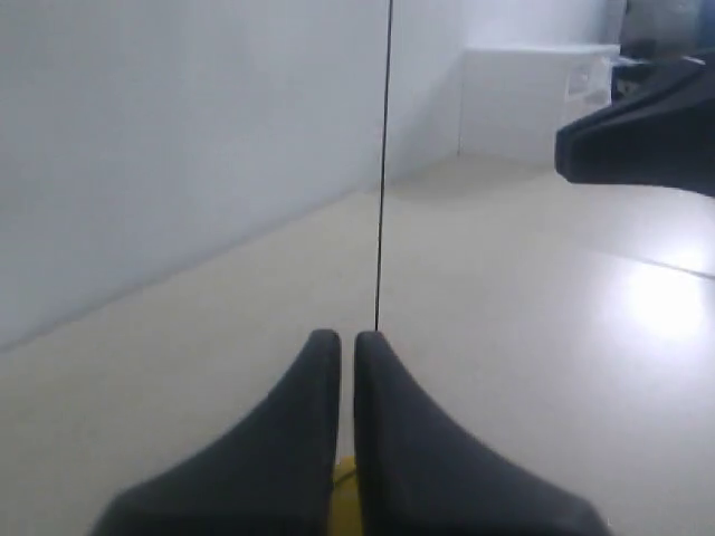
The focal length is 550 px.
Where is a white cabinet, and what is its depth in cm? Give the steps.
Location: (525, 101)
Endpoints: (534, 162), (541, 46)
Size in the image = √((541 − 534)² + (162 − 46)²) = 116 px
Physical size ≈ 22.8 cm
Distance from the camera = focal length × physical size ÷ size in the image = 550 × 22.8 ÷ 116 = 108.1 cm
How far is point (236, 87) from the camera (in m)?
0.71
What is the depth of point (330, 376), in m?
0.09
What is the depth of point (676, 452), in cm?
43.5
